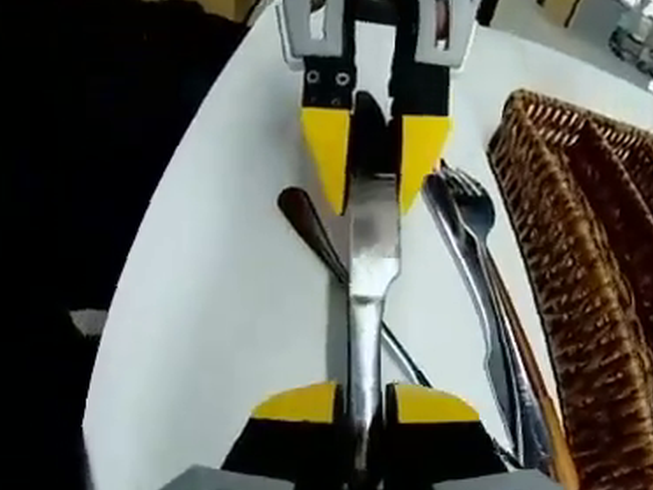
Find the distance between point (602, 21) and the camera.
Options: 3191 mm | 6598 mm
3191 mm
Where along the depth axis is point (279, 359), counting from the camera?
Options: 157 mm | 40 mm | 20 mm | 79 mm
157 mm
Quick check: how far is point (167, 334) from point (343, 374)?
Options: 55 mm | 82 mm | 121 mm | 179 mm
82 mm
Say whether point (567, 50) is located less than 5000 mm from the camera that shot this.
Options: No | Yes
Yes
